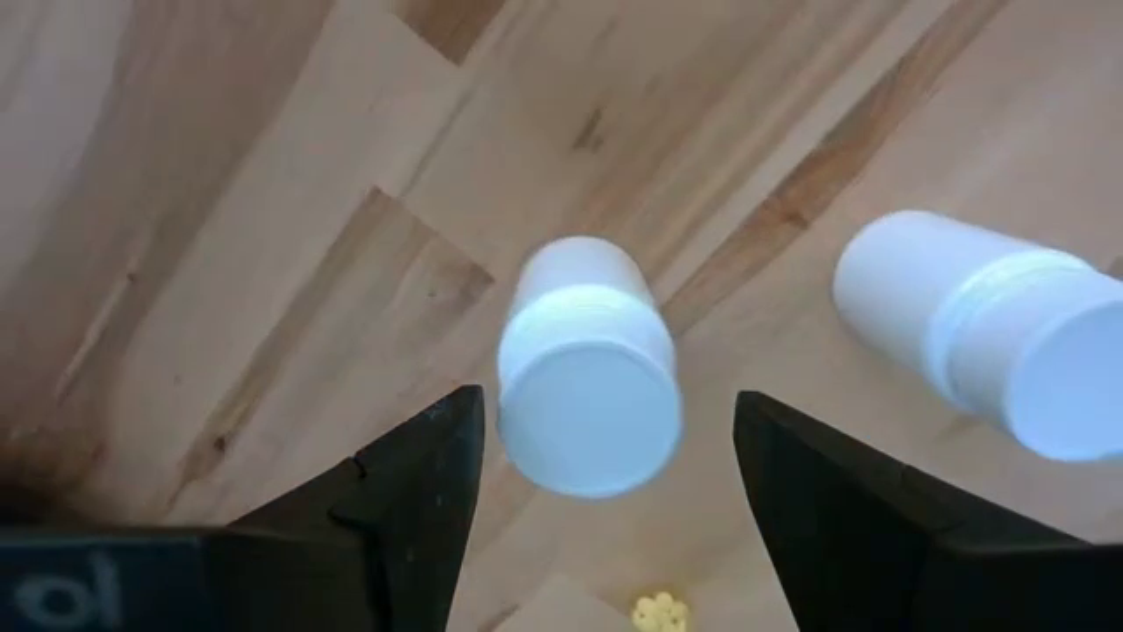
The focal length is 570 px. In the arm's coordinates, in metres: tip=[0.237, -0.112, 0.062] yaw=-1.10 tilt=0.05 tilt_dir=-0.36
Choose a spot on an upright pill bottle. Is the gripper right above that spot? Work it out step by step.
Upright pill bottle: pixel (588, 390)
Going straight down, the gripper lands at: (618, 420)
Offset right in the picture ≈ -0.006 m
Offset up in the picture ≈ 0.011 m
Picture right, in the arm's axes = (cos(yaw), sin(yaw)) = (cos(-1.10), sin(-1.10)) = (0.454, -0.891)
Picture up, in the arm's axes = (-sin(yaw), cos(yaw)) = (0.891, 0.454)
Move = offset right × picture right + offset up × picture up = -0.006 × (0.454, -0.891) + 0.011 × (0.891, 0.454) = (0.007, 0.010) m
New position = tip + move = (0.237, -0.112) + (0.007, 0.010) = (0.244, -0.102) m
Length of the move = √(0.007² + 0.010²) = 0.012 m
Lined up (within 0.02 m)? 0.012 < 0.02, so yes
